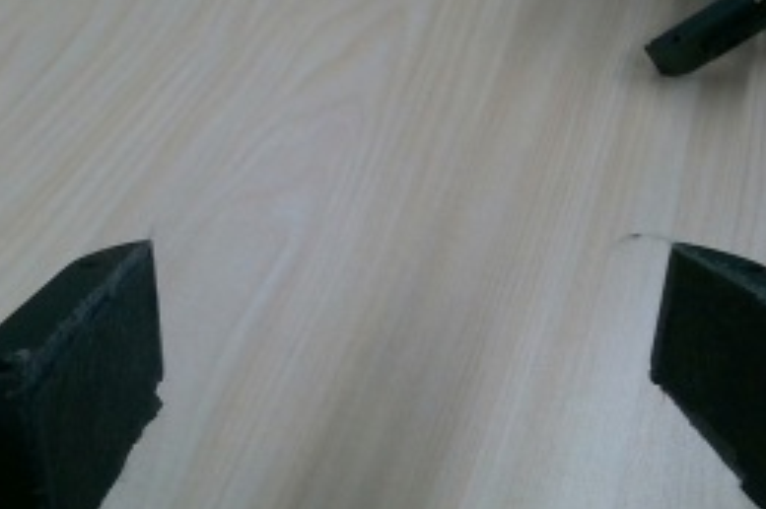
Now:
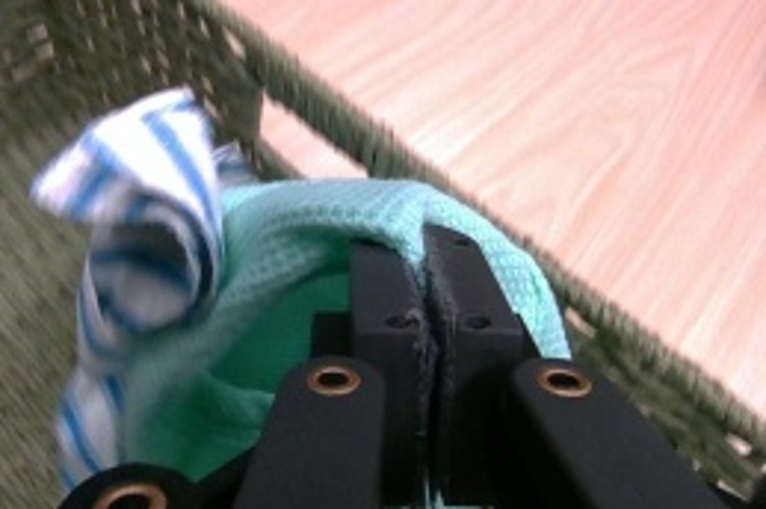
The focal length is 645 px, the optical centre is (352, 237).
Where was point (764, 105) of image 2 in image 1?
[519, 80]
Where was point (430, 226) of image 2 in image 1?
moved
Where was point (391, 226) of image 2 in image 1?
moved
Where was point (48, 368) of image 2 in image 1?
out of view
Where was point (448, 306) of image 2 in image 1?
on the gripper
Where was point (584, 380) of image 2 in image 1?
on the gripper
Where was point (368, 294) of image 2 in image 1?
on the gripper
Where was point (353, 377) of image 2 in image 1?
on the gripper
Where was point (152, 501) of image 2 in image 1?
on the gripper
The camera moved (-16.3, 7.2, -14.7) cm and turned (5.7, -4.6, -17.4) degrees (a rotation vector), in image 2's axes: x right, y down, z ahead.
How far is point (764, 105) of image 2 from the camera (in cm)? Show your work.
In image 1: (519, 80)
Lens distortion: small
Corrected for the turn = (519, 80) rotated by (-5.7, 4.6, 17.4) degrees = (602, 208)
Disparity in x = 602 - 764 = -162 px
Pixels from centre = 602 - 352 = 250 px
Depth = (focal length * move right - pixels from centre * move ahead) / disparity = (645 * (-16.3) - 250 * (-14.7)) / (-162) = (-10513.5 - (-3675)) / (-162) = -6838.5 / (-162) = 42.2 cm
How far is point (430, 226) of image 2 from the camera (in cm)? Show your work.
In image 1: it moved, so can't triangulate
Depth by eye ≈ 10.8 cm
